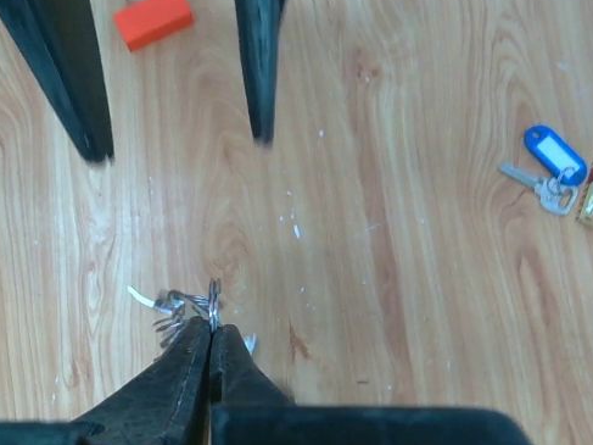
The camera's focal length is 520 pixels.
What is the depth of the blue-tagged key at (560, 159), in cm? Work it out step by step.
Real span: about 4.8 cm
Opposite edges: (530, 129), (581, 180)
Span in the image = sqrt((581 - 530)^2 + (180 - 129)^2) = 72 px
Depth = focal length * real span / span in the image = 520 * 4.8 / 72 = 34.7 cm
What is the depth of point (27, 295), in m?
0.342
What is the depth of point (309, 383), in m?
0.331
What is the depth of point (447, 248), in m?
0.342
